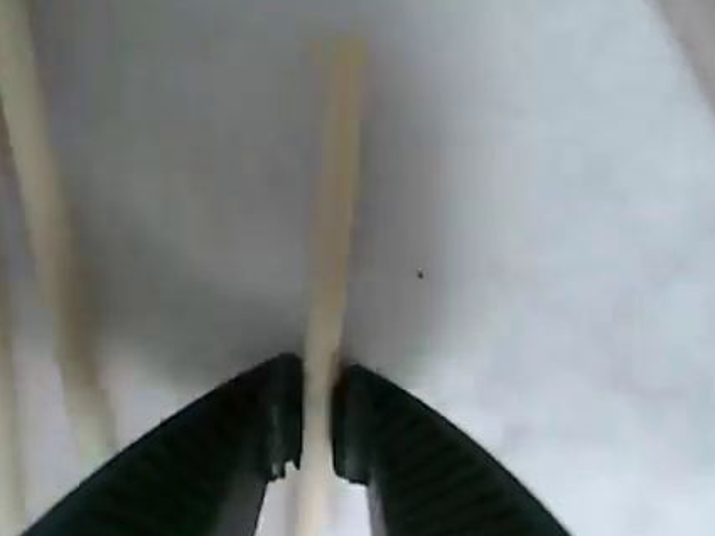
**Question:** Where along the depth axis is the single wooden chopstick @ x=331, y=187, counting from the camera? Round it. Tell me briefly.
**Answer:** From the lens, the single wooden chopstick @ x=331, y=187 is about 13 centimeters away.

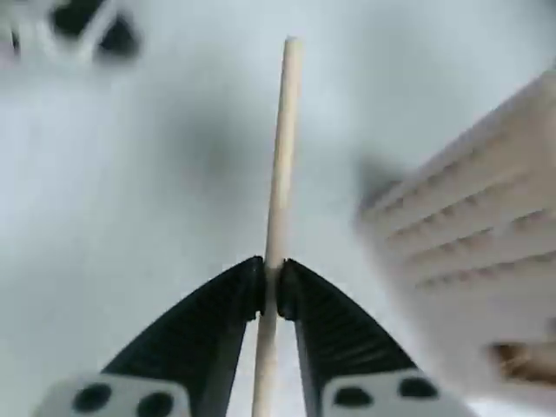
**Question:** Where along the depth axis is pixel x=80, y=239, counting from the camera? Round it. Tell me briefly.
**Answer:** From the lens, pixel x=80, y=239 is about 22 centimeters away.

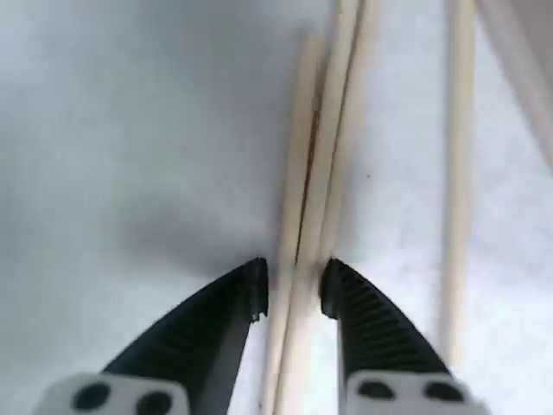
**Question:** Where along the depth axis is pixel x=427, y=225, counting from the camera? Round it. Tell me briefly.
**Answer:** From the lens, pixel x=427, y=225 is about 15 centimeters away.

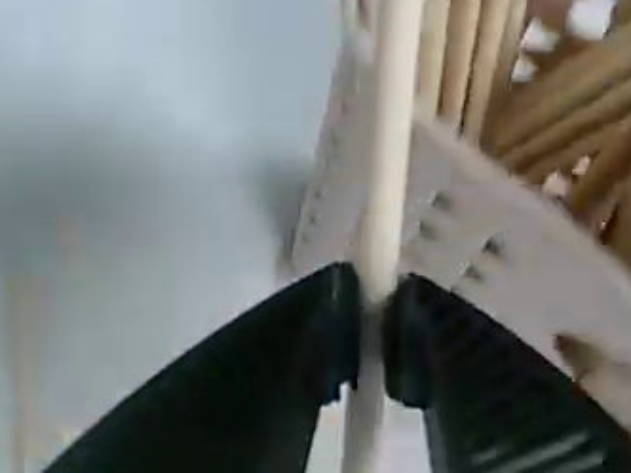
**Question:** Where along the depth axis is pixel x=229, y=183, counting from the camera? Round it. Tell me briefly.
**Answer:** From the lens, pixel x=229, y=183 is about 33 centimeters away.

